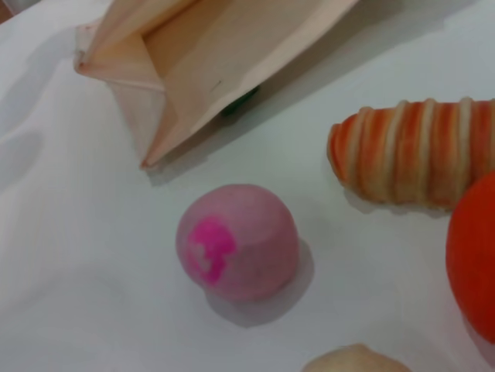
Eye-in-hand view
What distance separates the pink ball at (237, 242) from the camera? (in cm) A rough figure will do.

22 centimeters

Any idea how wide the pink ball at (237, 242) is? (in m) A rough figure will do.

0.06 meters

